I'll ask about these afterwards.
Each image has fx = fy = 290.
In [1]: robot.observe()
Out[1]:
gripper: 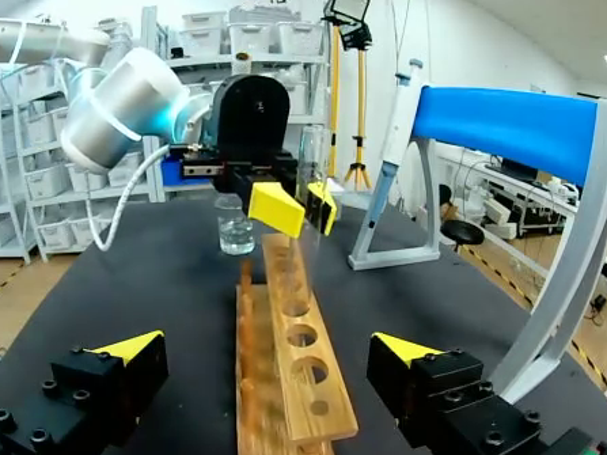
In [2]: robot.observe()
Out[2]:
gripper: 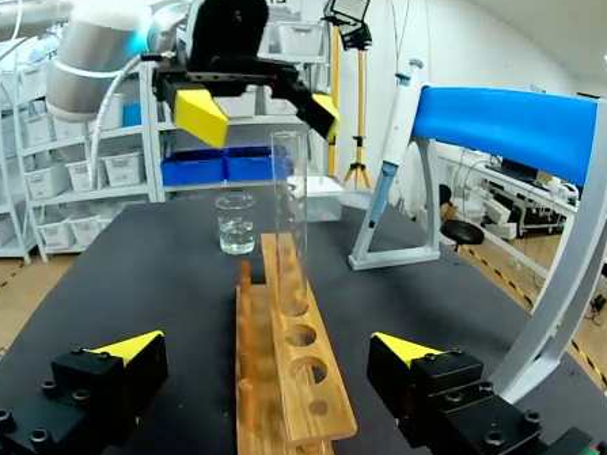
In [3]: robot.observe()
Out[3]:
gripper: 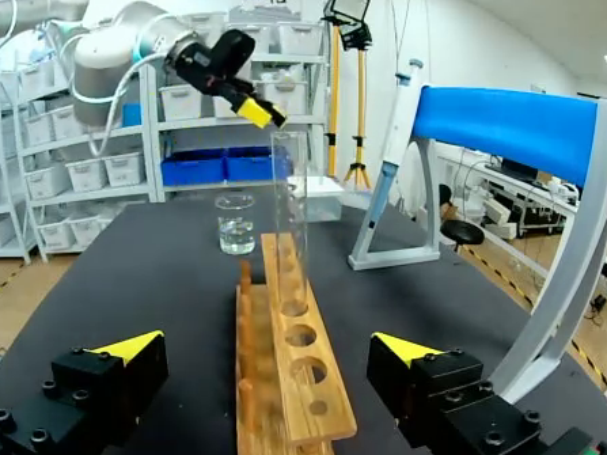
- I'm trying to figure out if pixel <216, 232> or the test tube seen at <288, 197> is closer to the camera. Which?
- the test tube seen at <288, 197>
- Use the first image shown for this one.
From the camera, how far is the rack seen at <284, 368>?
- 152 mm
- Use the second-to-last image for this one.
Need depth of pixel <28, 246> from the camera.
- 1633 mm
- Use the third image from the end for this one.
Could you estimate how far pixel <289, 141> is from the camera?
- 2332 mm
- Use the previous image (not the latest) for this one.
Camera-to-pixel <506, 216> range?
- 2357 mm
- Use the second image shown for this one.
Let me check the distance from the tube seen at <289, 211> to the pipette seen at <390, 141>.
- 226 mm
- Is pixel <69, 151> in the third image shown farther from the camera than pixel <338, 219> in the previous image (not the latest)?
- yes
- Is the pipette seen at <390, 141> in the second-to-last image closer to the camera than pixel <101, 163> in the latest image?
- yes
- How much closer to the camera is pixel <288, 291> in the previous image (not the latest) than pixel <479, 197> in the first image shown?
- 2363 mm
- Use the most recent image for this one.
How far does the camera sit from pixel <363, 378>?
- 238 mm
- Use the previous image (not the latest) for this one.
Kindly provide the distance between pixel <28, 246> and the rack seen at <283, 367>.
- 2805 mm
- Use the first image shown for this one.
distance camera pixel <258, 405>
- 193 mm
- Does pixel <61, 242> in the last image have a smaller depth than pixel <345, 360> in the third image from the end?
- no
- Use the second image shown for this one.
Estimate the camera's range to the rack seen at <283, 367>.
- 152 mm
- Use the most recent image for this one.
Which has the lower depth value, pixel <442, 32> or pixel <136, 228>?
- pixel <136, 228>
